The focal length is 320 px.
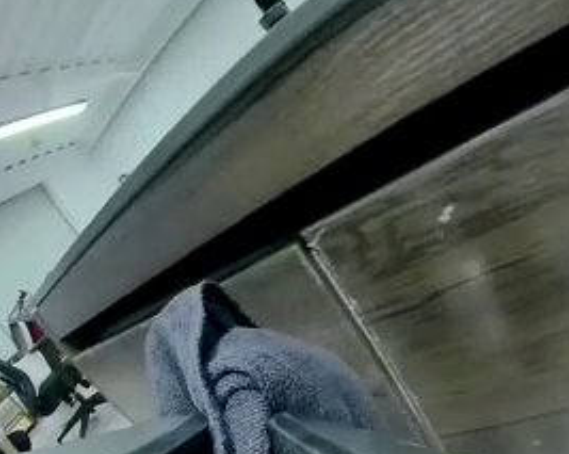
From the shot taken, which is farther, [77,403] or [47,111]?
[47,111]

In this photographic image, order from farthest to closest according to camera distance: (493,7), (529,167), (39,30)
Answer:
1. (39,30)
2. (529,167)
3. (493,7)

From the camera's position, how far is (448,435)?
0.21m

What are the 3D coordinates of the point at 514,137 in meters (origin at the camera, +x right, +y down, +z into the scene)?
(0.102, -0.041, 0.130)

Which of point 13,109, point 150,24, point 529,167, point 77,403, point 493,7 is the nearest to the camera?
point 493,7

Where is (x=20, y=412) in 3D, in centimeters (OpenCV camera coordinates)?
(-280.8, 197.9, 243.3)

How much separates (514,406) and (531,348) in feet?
0.18

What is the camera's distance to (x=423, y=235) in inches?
6.35

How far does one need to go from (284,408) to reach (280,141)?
119mm

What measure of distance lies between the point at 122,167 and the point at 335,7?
5149 mm

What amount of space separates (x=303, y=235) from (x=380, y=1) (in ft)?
0.40

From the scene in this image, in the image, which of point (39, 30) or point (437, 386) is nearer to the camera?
point (437, 386)

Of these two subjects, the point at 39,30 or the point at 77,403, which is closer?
the point at 77,403

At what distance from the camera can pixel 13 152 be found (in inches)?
132.26

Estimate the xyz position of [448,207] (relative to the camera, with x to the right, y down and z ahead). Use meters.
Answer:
(0.080, -0.010, 0.152)

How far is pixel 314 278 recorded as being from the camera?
19.1cm

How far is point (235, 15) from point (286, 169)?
398.6 cm

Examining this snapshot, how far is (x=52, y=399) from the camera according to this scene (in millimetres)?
1533

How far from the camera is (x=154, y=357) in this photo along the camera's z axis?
0.371ft

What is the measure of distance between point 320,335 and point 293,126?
133mm

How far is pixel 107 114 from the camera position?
13.901 feet

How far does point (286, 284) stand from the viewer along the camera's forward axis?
0.20m

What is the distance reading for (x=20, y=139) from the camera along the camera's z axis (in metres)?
3.26
